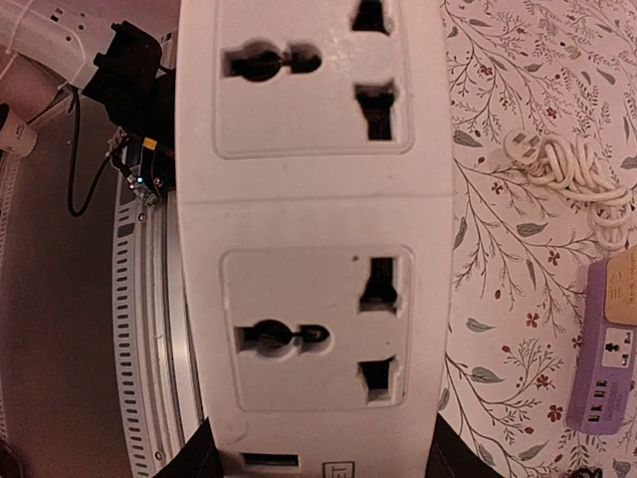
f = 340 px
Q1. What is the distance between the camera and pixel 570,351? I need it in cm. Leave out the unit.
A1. 24.0

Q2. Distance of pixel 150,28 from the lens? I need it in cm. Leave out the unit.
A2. 47.1

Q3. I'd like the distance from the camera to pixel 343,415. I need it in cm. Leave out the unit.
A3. 6.0

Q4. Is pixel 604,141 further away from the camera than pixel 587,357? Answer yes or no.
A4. yes

